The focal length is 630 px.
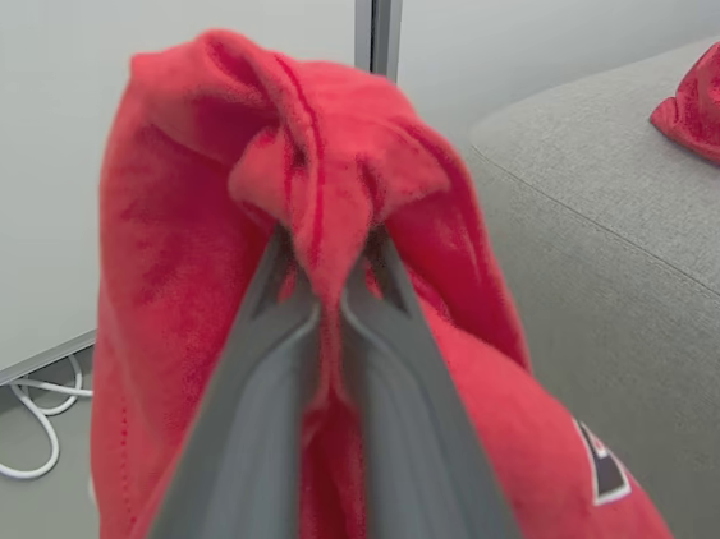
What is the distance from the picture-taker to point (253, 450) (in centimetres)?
6.5

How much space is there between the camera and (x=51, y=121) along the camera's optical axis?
56.8 cm

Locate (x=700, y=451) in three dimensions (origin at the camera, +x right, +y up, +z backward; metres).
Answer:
(0.216, -0.115, -0.419)

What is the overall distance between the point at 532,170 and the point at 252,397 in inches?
18.92

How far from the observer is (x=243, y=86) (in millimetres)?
88

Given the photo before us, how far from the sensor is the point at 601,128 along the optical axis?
0.527m

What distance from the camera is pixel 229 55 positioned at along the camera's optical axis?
0.089m

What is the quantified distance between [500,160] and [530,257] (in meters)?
0.093

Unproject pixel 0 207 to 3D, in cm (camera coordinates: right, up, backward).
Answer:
(-34.4, 5.9, -58.4)

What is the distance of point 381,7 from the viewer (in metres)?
0.733

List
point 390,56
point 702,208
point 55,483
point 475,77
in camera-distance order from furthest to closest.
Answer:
point 475,77
point 390,56
point 55,483
point 702,208

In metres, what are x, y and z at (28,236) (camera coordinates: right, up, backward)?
(-0.333, 0.032, -0.619)

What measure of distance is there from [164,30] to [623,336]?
48.7 cm

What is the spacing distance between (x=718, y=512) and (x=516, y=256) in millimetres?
213

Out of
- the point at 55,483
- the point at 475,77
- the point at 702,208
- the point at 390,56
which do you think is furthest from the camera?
the point at 475,77

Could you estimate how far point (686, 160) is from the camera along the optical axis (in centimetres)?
47.6

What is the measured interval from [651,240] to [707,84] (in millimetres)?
126

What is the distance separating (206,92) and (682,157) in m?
0.480

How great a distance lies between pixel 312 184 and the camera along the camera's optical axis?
84 mm

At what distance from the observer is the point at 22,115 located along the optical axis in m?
0.549

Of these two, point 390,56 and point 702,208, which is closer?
point 702,208
